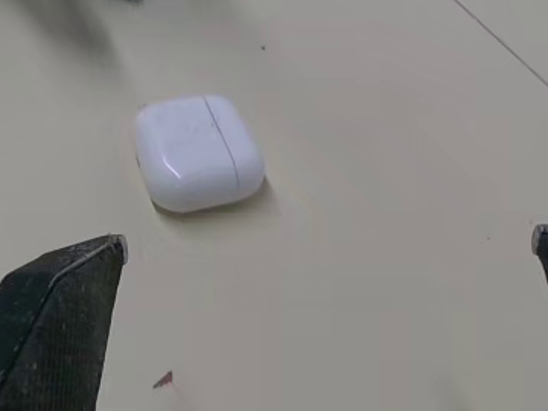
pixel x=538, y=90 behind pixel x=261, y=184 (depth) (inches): 3.6
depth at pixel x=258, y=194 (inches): 9.9
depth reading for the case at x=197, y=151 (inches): 8.9
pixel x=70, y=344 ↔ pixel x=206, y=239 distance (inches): 6.2
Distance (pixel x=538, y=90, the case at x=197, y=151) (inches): 8.1
